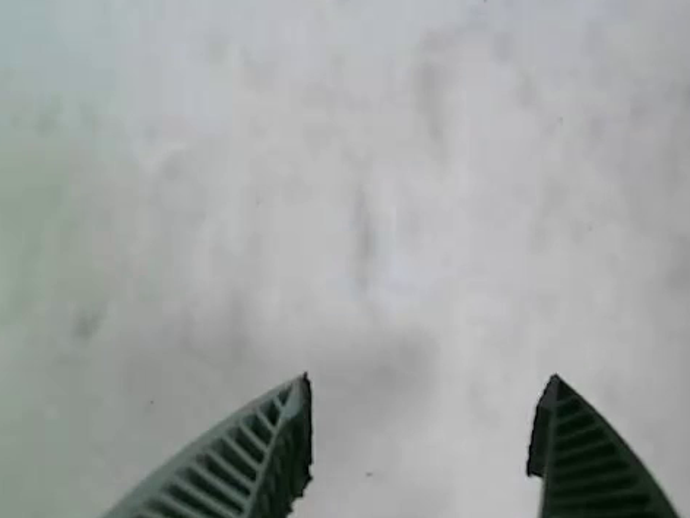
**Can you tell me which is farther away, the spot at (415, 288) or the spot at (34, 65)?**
spot at (34, 65)

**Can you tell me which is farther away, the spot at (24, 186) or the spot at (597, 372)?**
spot at (24, 186)

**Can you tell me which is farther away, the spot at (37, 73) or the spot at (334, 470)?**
spot at (37, 73)

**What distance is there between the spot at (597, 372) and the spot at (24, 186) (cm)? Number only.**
15.8

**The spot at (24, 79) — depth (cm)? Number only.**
19.2

